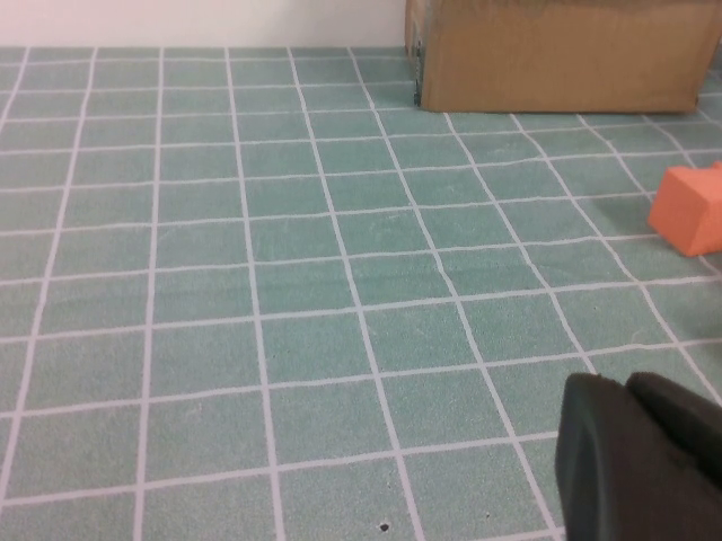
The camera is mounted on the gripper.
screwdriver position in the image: screwdriver not found
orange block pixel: (690, 207)
